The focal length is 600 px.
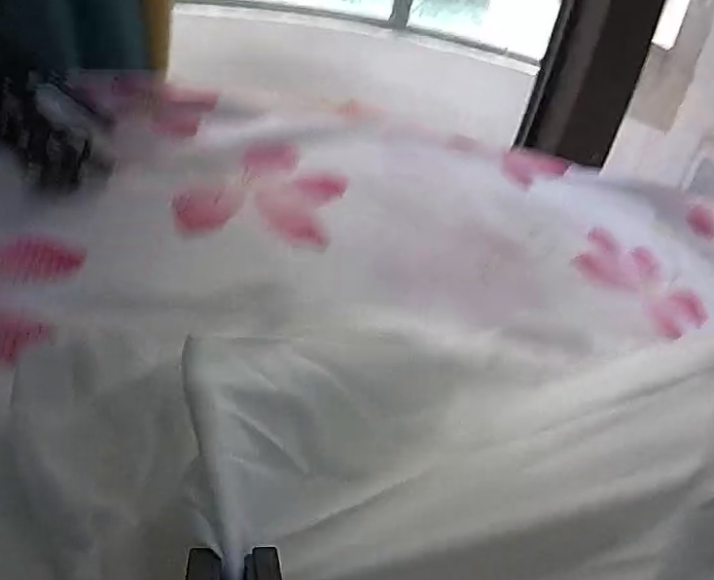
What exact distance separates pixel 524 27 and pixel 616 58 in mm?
1681

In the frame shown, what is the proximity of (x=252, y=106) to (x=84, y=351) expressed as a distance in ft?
0.817

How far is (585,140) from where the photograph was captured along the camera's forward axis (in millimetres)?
530

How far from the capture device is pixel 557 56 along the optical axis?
0.521 metres

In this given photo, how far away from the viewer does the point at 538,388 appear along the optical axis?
9.28 inches

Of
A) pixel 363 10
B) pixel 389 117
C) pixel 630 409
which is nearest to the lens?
pixel 630 409

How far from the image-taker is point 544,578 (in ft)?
0.527

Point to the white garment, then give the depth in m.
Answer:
(529, 512), 0.178 m

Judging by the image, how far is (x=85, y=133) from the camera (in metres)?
0.310

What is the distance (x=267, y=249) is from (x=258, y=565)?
0.566 feet

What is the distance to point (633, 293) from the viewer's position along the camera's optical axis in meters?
0.335

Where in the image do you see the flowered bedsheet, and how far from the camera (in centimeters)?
(257,200), 29.5 centimeters

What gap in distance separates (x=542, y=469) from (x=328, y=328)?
3.74 inches

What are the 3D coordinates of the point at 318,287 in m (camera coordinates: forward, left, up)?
(0.252, 0.016, 0.001)

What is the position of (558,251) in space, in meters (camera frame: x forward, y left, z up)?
(0.345, -0.121, 0.026)

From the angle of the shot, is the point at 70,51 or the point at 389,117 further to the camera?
the point at 389,117

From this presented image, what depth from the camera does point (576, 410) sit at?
9.03 inches

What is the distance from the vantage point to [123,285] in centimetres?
22.1

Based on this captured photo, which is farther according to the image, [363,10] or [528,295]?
[363,10]
